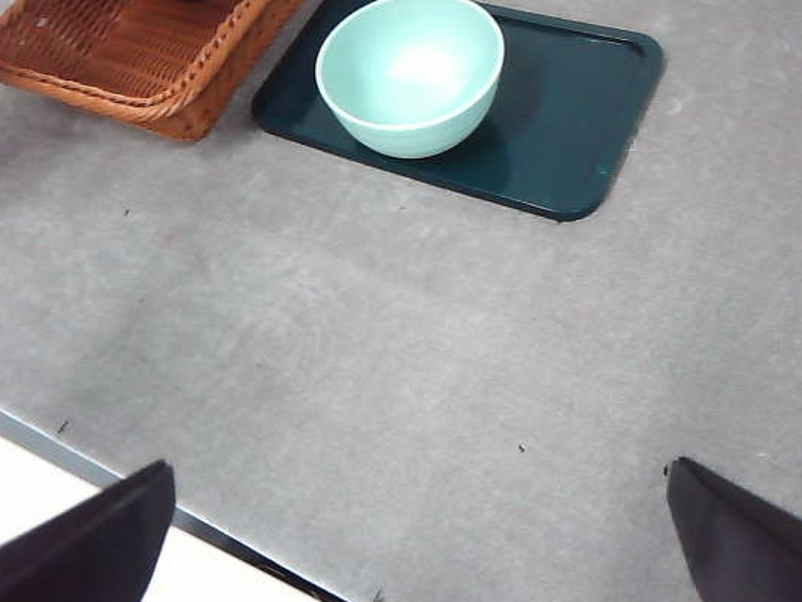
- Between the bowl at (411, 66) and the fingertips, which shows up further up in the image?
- In the image, the bowl at (411, 66) appears further up.
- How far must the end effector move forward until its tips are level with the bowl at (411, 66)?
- That'd be 0.407 m.
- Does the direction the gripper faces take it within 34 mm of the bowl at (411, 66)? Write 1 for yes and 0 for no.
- 0
